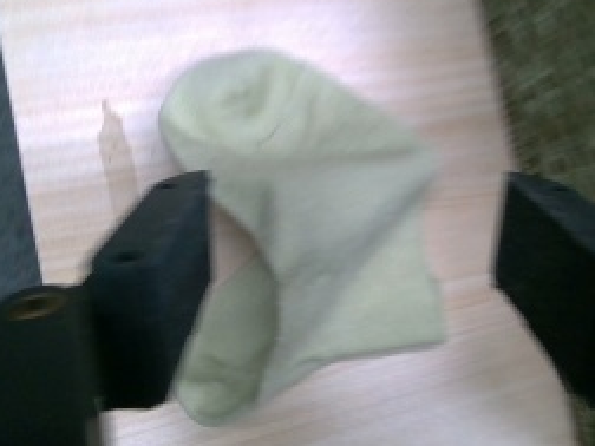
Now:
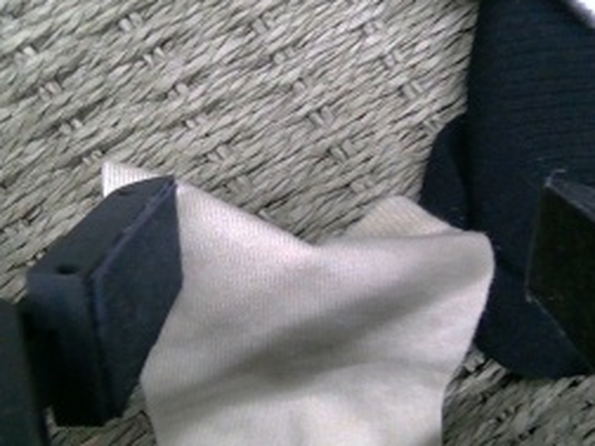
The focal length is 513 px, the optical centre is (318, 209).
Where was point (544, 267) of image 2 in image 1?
on the gripper
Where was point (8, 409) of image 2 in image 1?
on the gripper
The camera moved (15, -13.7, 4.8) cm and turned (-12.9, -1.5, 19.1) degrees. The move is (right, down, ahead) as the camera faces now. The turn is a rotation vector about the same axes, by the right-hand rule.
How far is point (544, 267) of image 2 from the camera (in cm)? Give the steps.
In image 1: it moves with the camera, so can't triangulate
Depth: about 9.6 cm
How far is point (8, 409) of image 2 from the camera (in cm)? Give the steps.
In image 1: it moves with the camera, so can't triangulate
Depth: about 5.3 cm
